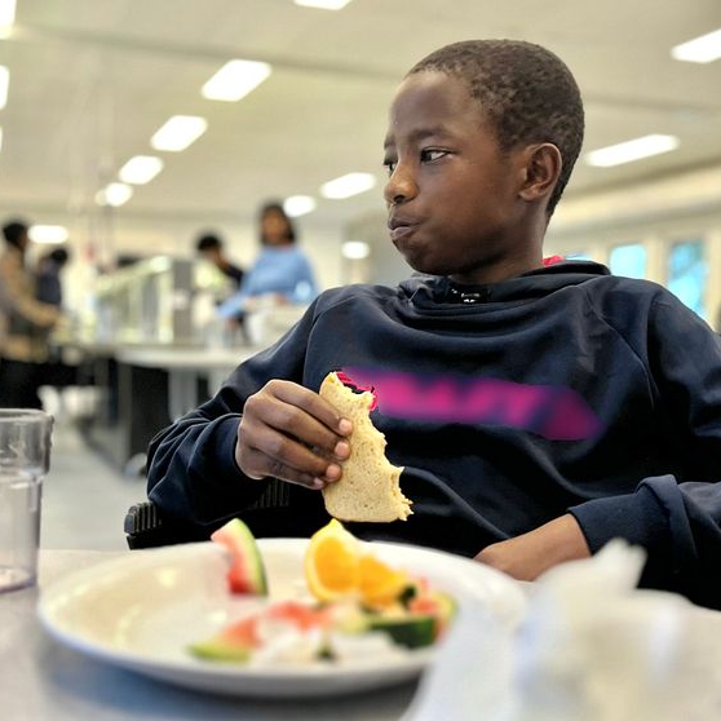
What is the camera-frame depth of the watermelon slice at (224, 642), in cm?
47.0
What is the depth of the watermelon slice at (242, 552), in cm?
61.6
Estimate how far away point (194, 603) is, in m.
0.554
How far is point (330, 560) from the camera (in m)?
0.556
